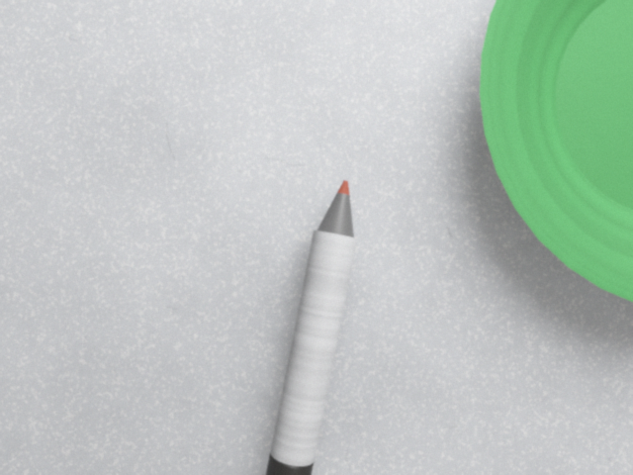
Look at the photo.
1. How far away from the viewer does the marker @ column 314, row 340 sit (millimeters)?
Its depth is about 193 millimeters.
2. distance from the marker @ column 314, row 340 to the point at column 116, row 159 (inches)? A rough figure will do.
Approximately 4 inches.
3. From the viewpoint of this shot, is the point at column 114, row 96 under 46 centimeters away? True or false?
true
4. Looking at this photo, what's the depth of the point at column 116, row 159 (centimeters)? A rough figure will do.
It's roughly 21 centimeters from the lens.
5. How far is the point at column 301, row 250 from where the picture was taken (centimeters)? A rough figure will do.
21 centimeters.
